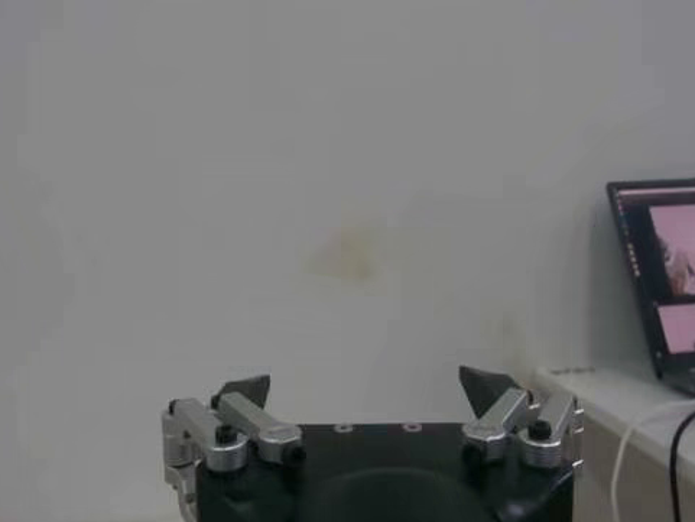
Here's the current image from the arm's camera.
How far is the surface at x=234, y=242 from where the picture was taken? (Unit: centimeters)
Its depth is about 57.9 centimeters.
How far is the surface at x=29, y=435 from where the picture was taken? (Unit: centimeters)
Its depth is about 56.4 centimeters.
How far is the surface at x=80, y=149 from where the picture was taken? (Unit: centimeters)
Its depth is about 55.4 centimeters.
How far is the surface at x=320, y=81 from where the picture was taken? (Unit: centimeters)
Its depth is about 58.1 centimeters.
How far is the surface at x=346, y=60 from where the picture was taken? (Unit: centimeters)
Its depth is about 58.4 centimeters.
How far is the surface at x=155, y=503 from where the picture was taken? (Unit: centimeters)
Its depth is about 58.3 centimeters.
